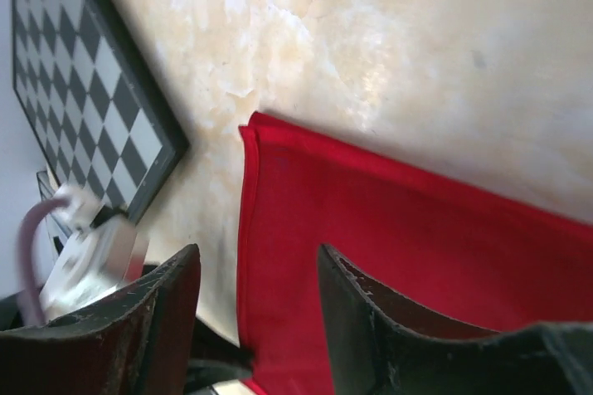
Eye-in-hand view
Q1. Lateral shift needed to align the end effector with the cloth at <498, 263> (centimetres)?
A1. right 9.4

